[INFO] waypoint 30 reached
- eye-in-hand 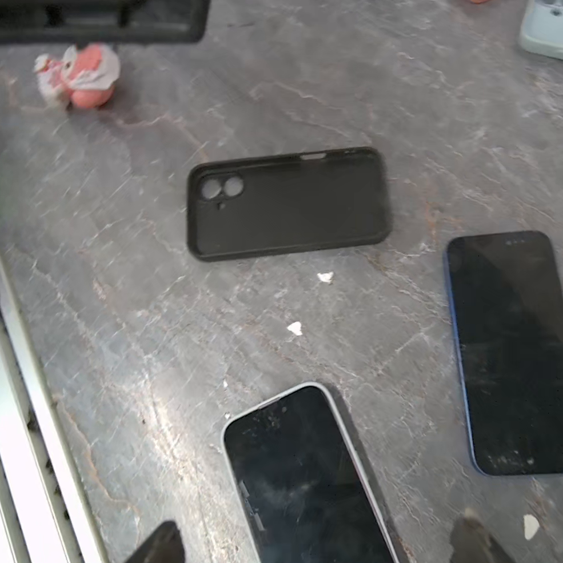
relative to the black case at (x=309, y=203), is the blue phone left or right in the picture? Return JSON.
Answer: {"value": "right"}
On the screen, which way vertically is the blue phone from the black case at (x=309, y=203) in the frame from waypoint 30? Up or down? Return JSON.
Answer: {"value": "down"}
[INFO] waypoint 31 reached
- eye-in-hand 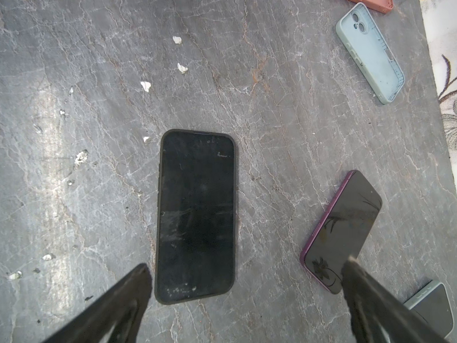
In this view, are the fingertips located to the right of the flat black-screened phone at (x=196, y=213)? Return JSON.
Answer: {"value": true}
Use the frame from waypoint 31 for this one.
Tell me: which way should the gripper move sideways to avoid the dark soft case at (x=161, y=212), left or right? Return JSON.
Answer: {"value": "right"}
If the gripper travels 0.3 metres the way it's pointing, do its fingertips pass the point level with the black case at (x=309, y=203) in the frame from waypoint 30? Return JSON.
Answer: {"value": true}
